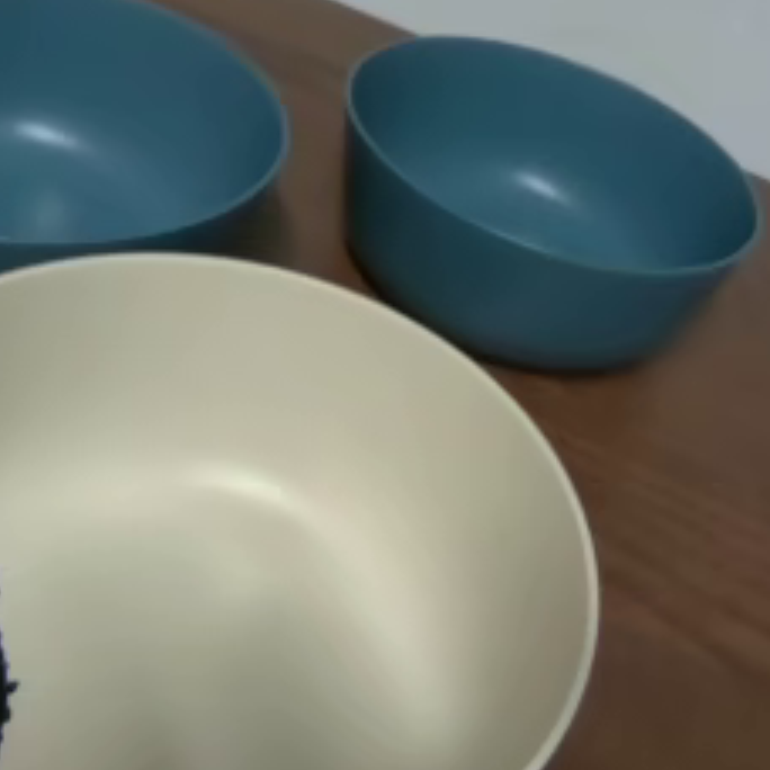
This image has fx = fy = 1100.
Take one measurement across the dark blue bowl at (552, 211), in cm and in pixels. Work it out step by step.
Actual span ≈ 13.6 cm
Opposite edges: (349, 140), (717, 282)
Span in pixels = √((717 − 349)² + (282 − 140)²) = 394 px
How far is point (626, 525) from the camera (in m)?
0.36
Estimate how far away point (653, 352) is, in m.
0.45
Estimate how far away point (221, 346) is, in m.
0.30
